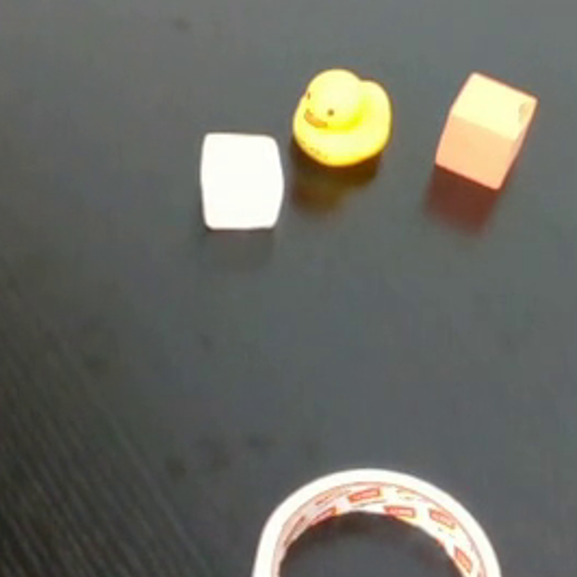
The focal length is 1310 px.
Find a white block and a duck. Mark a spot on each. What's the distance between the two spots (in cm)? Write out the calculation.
White block: pixel (239, 178), depth ≈ 58.8 cm
Duck: pixel (339, 118), depth ≈ 61.3 cm
Gap in the image plane ≈ 5.3 cm
Depth gap = 61.3 − 58.8 = 2.5 cm
Total distance = √(gap in the image plane² + depth gap²) = √(5.3² + 2.5²) = 5.9 cm
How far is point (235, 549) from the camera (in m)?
0.47
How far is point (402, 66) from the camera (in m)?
0.68
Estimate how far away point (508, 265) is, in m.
0.60
